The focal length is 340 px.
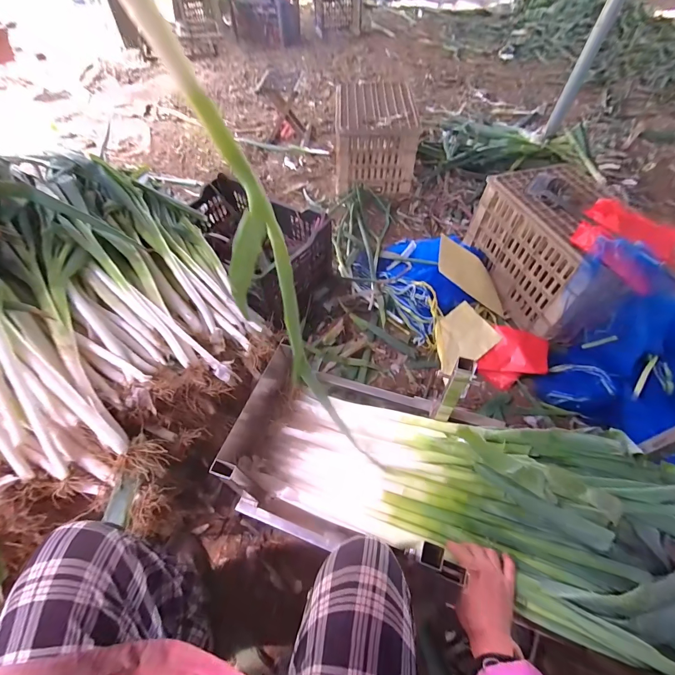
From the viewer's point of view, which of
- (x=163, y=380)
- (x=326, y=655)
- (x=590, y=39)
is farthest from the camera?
(x=590, y=39)

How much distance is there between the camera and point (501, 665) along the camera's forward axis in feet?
1.212

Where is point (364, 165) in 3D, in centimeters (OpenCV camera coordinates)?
(11.1, -71.0, 140.0)

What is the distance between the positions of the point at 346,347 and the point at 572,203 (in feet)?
2.623

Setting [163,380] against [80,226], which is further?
[80,226]

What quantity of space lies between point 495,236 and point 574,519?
86.5cm

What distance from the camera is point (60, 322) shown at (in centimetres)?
68.5

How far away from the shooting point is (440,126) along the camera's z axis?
6.179 ft

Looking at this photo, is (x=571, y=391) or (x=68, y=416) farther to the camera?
(x=571, y=391)

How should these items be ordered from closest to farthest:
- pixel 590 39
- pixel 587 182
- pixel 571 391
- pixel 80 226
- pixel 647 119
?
pixel 80 226
pixel 571 391
pixel 587 182
pixel 590 39
pixel 647 119

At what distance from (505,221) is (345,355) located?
65.1 centimetres

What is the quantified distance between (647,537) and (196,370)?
2.934ft

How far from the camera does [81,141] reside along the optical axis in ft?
6.204

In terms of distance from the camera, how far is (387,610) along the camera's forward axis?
341 mm

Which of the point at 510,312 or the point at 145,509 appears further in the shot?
the point at 510,312

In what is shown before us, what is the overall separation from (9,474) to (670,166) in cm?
271.7

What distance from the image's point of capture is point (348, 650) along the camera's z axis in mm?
320

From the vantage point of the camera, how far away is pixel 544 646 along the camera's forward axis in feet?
2.174

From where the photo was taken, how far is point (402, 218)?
4.695 feet

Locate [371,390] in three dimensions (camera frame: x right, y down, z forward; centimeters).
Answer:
(7.7, 12.2, 78.0)

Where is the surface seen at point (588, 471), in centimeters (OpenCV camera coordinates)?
(45.3, 24.1, 61.3)

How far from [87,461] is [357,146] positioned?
4.325ft

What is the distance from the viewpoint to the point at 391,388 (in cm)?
97.9
